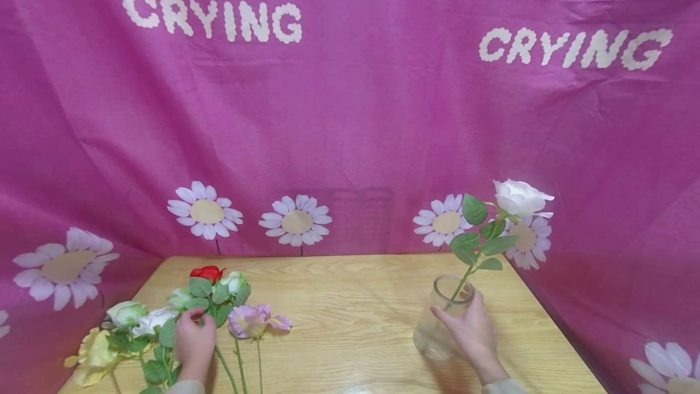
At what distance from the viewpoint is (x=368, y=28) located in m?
0.482

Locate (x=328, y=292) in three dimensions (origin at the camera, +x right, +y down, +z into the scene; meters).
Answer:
(-0.042, 0.268, 0.695)

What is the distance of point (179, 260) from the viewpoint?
0.779 meters

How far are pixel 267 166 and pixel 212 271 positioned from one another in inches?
13.01

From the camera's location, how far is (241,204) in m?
0.652

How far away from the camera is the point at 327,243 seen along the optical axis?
0.779m

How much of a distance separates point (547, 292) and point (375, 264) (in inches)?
16.33

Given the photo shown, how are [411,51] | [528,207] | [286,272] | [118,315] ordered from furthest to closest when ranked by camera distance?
[286,272], [118,315], [411,51], [528,207]

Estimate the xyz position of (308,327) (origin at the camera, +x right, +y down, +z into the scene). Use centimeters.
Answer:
(-8.1, 31.7, 60.5)

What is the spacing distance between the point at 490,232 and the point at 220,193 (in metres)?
0.570

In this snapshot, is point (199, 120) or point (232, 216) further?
point (232, 216)

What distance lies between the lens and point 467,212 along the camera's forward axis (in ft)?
1.440

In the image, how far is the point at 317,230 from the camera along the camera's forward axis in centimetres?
74.3

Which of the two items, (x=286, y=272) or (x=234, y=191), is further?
(x=286, y=272)

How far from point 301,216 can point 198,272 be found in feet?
0.939

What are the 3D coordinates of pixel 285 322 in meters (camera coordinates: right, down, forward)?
(-0.133, 0.307, 0.604)

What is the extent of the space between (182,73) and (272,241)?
1.557 ft

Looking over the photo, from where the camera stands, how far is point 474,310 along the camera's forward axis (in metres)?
0.441

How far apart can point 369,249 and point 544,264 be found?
1.405ft

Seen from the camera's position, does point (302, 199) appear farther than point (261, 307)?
Yes

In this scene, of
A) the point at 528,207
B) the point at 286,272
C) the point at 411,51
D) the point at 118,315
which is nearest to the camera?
the point at 528,207

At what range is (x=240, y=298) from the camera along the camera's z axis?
2.124 ft

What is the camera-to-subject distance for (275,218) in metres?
0.689
